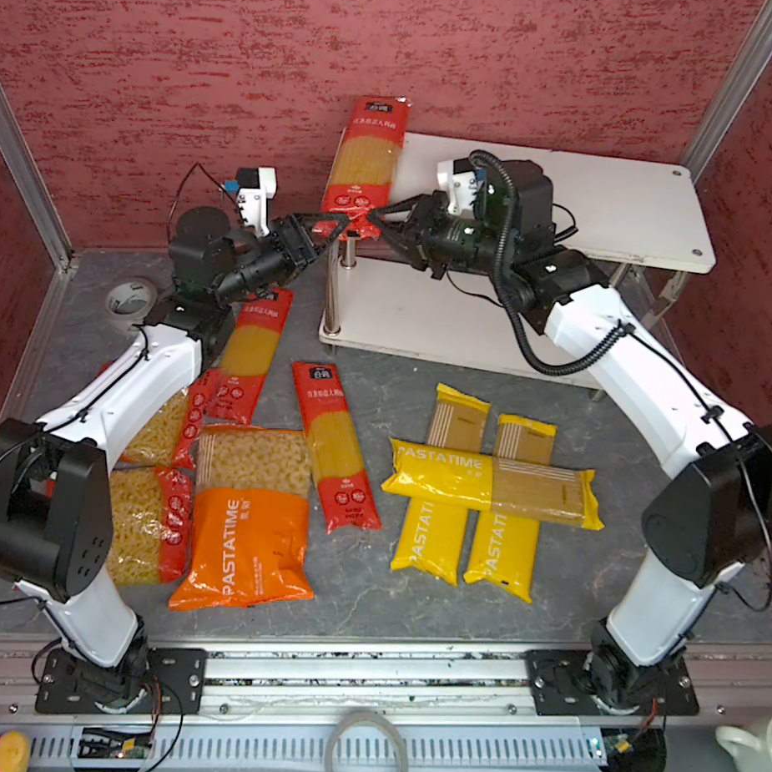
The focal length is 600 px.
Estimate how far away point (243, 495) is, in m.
0.867
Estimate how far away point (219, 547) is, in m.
0.828
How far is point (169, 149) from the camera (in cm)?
107.3
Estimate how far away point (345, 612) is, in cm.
81.2
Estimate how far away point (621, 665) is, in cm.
65.9
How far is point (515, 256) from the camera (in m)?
0.618
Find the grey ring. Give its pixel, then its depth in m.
(365, 714), 0.745 m
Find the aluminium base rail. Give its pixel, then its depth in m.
(263, 707), 0.741 m
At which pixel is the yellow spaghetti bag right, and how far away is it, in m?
(502, 548), 0.847 m
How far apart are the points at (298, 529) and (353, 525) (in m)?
0.079
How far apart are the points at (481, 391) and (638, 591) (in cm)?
45.4
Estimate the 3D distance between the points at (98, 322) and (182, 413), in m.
0.282
